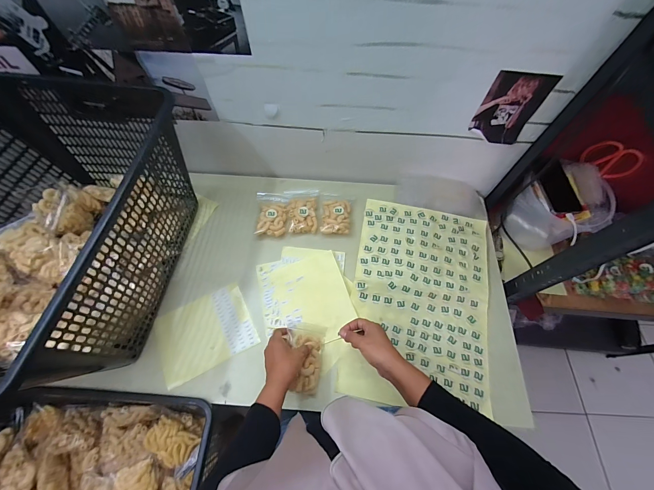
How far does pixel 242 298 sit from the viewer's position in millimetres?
679

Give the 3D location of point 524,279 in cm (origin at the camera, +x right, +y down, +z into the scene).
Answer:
(45.3, 8.0, 63.8)

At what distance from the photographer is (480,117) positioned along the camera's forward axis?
60.3 cm

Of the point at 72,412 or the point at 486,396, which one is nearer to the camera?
the point at 486,396

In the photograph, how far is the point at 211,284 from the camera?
0.695 meters

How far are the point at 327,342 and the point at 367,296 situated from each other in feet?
0.462

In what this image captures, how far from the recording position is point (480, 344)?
624mm

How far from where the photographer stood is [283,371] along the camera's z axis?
49.2 centimetres

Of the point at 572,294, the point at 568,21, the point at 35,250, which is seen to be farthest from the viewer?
the point at 572,294

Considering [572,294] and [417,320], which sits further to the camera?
[572,294]

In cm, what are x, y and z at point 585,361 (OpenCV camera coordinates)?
(117.9, 53.1, 126.7)

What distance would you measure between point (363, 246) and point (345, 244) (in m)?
0.069

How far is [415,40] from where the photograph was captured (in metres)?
0.487

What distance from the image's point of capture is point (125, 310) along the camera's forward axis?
51.6 centimetres

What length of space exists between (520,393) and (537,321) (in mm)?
792

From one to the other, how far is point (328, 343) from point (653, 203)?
590mm

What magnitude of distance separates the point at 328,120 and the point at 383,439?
24.11 inches

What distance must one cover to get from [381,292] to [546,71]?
0.525 metres

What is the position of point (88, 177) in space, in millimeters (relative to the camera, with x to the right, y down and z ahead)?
(-640, -181, 746)

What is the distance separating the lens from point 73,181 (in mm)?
734

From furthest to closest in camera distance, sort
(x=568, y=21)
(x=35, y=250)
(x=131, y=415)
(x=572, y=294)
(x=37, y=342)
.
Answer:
(x=572, y=294)
(x=131, y=415)
(x=35, y=250)
(x=568, y=21)
(x=37, y=342)

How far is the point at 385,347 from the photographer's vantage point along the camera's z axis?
0.475m
